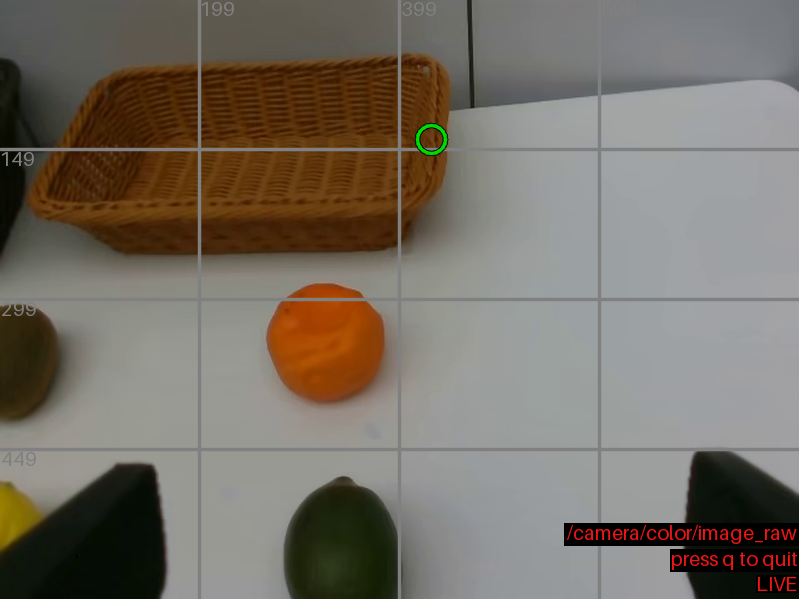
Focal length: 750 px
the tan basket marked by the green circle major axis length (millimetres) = 292
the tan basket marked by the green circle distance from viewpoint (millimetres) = 533
